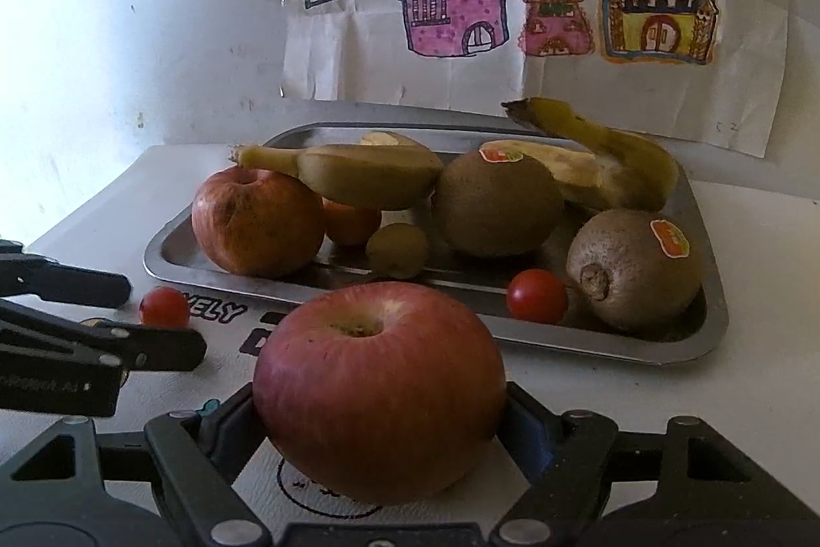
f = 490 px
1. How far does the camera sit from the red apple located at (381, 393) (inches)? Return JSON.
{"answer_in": 4.1}
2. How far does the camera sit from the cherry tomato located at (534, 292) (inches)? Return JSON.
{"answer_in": 7.7}
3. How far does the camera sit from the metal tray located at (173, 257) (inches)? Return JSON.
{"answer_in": 10.7}
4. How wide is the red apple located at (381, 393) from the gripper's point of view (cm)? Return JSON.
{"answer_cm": 6.0}
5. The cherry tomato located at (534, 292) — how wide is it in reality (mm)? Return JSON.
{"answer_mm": 26}
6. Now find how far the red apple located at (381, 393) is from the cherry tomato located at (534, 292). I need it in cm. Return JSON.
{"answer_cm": 11.3}
